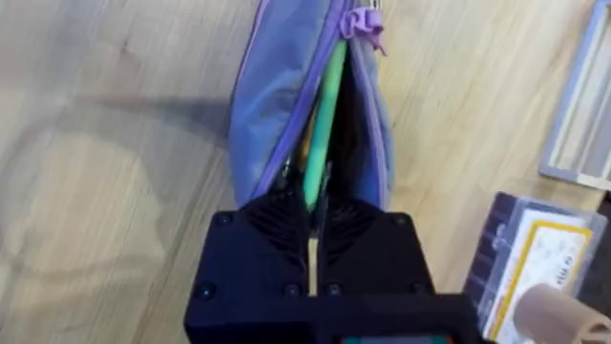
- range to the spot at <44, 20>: 8.3 inches
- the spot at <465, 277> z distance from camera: 14.9 inches
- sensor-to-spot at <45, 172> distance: 9.0 inches
